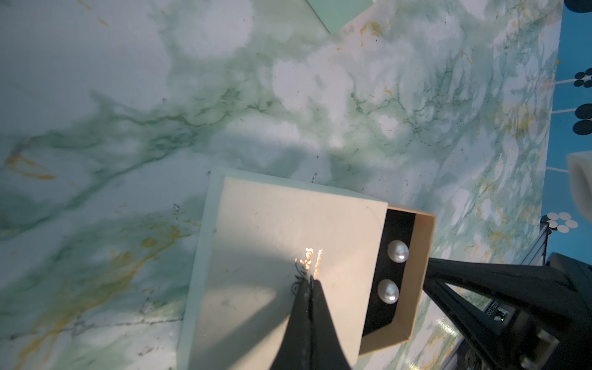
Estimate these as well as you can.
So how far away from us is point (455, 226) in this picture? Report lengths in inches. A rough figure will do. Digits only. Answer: 10
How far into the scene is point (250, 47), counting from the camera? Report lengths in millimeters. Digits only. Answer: 105
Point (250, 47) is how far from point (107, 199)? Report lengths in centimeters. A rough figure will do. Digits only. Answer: 9
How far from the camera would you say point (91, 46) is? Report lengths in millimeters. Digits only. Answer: 76
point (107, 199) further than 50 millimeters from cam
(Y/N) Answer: Y
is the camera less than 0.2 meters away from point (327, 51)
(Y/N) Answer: Y
